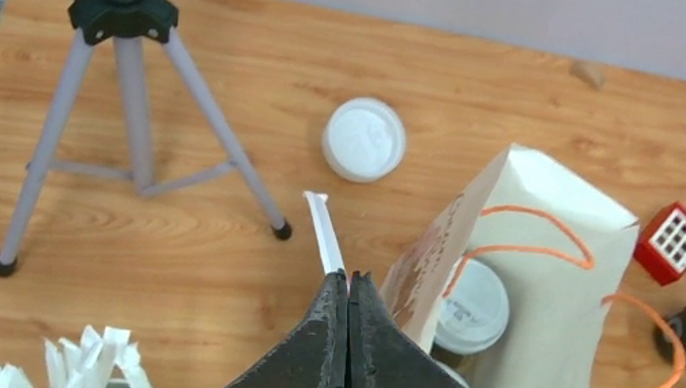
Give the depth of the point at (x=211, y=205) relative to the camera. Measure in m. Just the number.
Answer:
0.640
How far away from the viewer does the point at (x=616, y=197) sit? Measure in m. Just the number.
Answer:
0.785
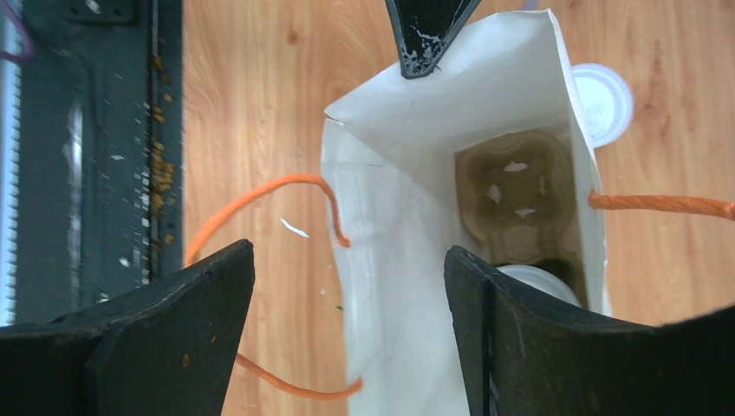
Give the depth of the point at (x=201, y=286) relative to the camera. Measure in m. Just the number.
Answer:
0.102
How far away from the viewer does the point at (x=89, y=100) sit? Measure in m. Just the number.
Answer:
0.369
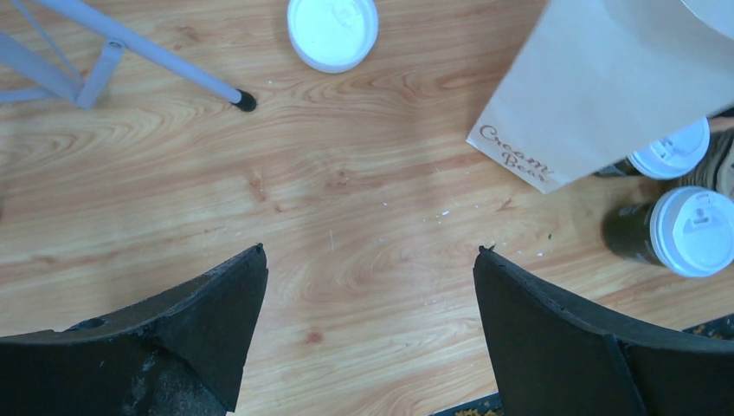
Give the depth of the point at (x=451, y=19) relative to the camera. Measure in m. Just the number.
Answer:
0.449
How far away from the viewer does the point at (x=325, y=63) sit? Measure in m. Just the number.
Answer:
0.388
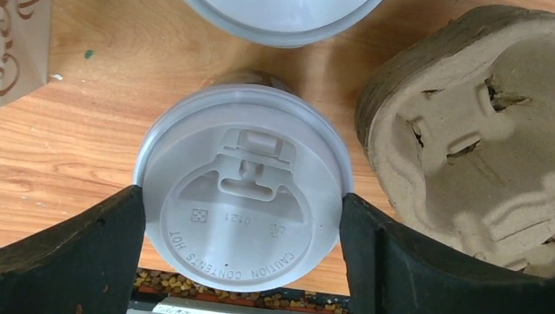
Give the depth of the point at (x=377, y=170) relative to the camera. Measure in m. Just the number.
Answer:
0.187
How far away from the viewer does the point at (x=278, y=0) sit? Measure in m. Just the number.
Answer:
0.121
